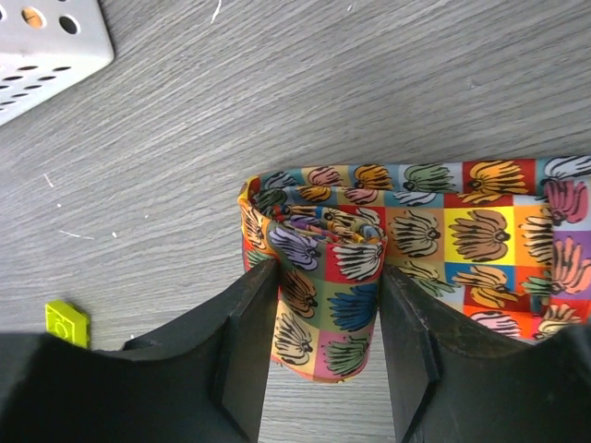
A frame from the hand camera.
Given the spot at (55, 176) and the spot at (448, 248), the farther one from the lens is the spot at (55, 176).
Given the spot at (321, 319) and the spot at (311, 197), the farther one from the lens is the spot at (311, 197).
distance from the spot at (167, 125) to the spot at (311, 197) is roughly 9 cm
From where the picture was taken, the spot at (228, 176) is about 20 cm away.
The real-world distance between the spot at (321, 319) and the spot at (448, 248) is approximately 5 cm.
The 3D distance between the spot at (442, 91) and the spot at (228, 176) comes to 11 cm.
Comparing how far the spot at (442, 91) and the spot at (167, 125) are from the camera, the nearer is the spot at (442, 91).
